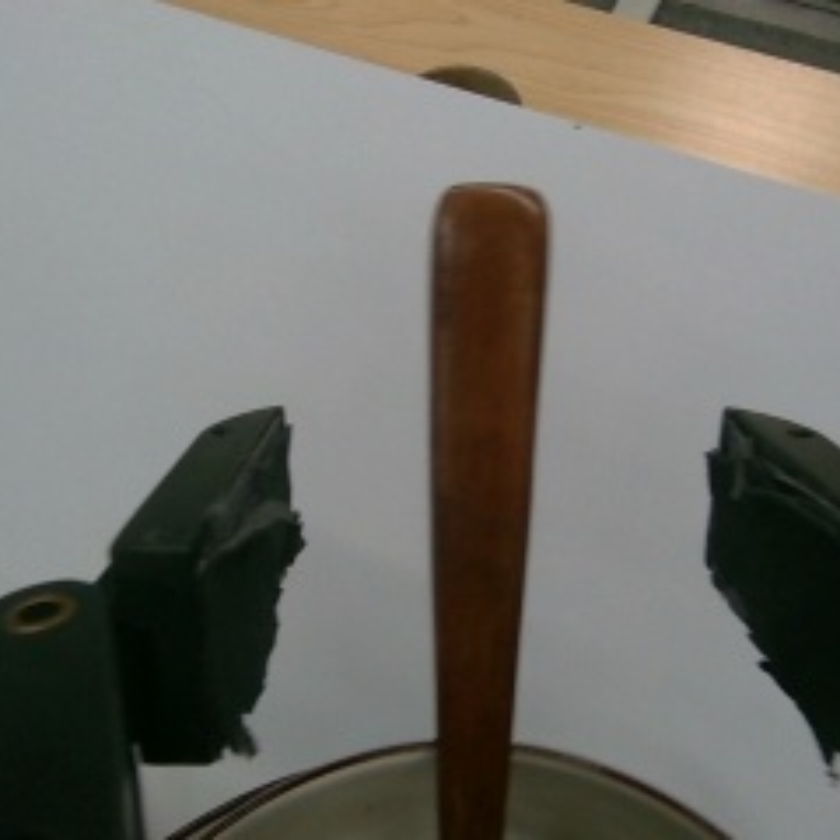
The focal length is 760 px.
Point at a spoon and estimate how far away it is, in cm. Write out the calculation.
Position in the image: (491, 215)
Endpoints: (435, 512), (526, 512)
Size in the image = 526 - 435 = 91 px
Actual size ~ 1.2 cm
Distance from the camera = focal length * actual size / size in the image = 760 * 1.2 / 91 = 10.0 cm
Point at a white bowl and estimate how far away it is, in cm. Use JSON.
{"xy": [362, 796], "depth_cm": 10.8}
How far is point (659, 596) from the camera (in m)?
0.194
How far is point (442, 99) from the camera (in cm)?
27.5
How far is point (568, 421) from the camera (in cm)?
21.6
